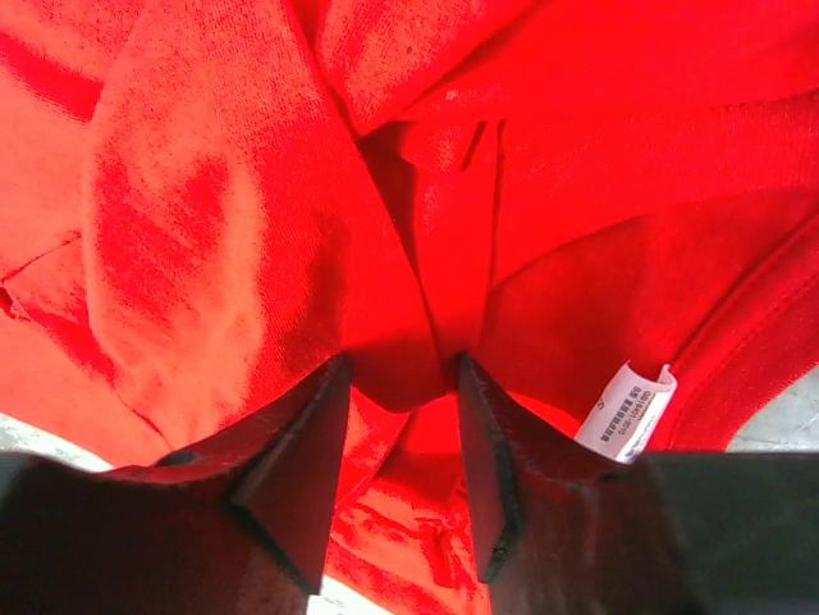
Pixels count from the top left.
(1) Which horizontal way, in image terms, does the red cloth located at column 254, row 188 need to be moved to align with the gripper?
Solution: right
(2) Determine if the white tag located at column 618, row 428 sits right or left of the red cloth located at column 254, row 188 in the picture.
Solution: right
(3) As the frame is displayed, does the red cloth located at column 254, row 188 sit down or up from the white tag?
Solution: up
